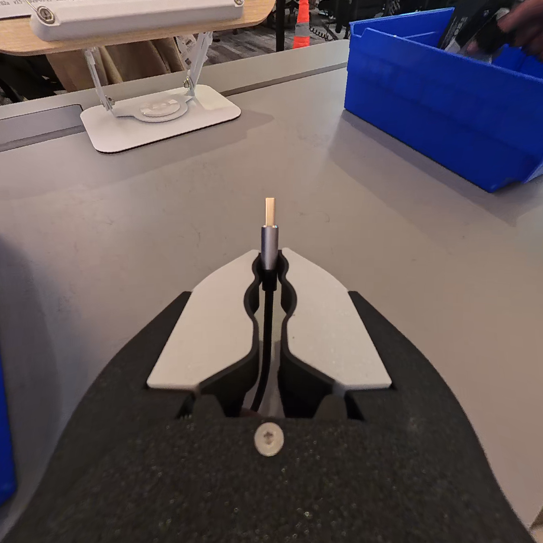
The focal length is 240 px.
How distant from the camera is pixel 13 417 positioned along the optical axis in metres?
0.152

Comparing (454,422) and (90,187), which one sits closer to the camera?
(454,422)

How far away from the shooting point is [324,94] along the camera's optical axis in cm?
44.5

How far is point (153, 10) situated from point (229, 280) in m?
0.310

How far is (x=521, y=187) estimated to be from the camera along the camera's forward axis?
28.2 centimetres

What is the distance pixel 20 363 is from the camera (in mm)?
171

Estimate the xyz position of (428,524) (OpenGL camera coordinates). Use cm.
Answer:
(2.5, -4.0, -3.9)

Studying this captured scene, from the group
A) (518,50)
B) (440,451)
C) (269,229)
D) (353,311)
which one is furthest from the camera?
(518,50)

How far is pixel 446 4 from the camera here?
2.298 m

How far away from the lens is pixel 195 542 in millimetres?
38

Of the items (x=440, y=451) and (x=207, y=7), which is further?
(x=207, y=7)

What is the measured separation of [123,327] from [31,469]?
8.6 centimetres

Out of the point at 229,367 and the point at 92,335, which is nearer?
the point at 229,367

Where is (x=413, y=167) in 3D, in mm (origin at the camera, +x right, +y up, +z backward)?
(180, 132, -307)

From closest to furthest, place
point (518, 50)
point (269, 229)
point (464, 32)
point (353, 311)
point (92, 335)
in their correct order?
1. point (353, 311)
2. point (269, 229)
3. point (92, 335)
4. point (464, 32)
5. point (518, 50)

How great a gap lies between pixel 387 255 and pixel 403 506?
0.690 feet

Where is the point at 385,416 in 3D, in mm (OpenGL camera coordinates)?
(26, -33, -57)

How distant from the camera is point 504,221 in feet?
0.815

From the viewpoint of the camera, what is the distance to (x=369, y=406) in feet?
0.192

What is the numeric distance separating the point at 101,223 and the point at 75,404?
174 millimetres

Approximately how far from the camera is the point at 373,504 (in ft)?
0.135

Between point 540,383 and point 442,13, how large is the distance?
532 mm

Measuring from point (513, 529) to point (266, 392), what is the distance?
0.427 ft
